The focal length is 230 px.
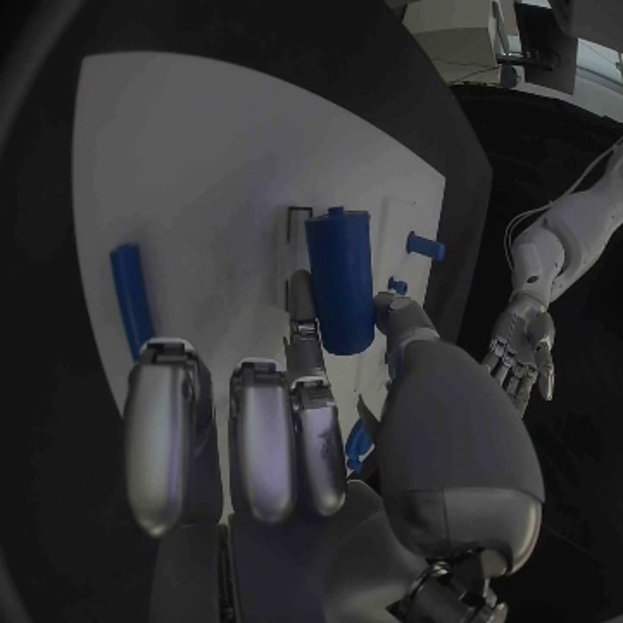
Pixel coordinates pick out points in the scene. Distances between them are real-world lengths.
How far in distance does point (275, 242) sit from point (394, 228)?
13.8 cm

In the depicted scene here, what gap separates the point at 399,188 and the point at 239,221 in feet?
0.572

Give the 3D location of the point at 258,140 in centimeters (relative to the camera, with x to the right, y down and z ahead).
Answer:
(-3.4, -8.2, 12.7)

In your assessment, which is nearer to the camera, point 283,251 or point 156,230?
point 156,230

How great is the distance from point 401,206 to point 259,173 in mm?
159

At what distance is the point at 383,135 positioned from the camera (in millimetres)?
192

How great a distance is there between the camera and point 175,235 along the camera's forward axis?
11.1 cm

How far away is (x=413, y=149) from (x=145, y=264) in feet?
0.876

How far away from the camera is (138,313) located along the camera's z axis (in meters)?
0.094

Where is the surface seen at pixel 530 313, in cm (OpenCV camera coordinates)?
(33.6, -1.0, 25.7)

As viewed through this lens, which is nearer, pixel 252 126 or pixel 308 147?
pixel 252 126

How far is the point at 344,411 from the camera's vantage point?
0.889ft

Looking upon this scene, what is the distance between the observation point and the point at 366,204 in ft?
0.652

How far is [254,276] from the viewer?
14.8 centimetres

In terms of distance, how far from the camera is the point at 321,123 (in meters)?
0.150

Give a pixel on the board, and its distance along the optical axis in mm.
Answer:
(199, 163), 110 mm

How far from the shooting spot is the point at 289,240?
0.489ft

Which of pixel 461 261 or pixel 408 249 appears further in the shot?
pixel 461 261
